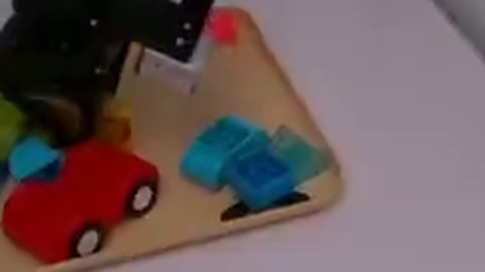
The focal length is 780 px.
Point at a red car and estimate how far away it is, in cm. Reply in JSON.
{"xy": [64, 217], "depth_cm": 47.4}
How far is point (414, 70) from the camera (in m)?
0.66
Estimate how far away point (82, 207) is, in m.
0.48
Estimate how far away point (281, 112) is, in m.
0.60
